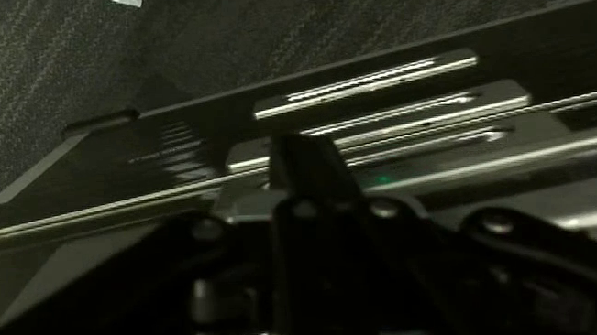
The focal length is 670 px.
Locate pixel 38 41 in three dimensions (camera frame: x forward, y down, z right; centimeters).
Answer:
(90.6, -17.7, -36.5)

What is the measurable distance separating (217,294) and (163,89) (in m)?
0.831

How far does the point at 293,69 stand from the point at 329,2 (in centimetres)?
9.8

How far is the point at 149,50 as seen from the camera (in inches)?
35.76

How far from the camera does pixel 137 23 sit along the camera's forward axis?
89.9cm

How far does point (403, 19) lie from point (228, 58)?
0.234 meters

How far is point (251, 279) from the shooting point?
12.3 cm

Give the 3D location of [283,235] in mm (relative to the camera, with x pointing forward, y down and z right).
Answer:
(120, 12, -3)

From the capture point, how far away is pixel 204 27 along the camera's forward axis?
0.900m

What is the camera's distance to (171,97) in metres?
0.924

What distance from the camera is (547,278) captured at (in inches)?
4.64

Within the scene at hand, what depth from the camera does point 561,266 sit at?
11.7 centimetres

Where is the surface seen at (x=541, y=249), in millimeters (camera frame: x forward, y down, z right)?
(121, 14, 41)

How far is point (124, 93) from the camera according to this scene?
0.924m

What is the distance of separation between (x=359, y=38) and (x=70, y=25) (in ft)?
1.293

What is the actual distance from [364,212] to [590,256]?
38mm

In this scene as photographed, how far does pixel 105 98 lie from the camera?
92.6cm
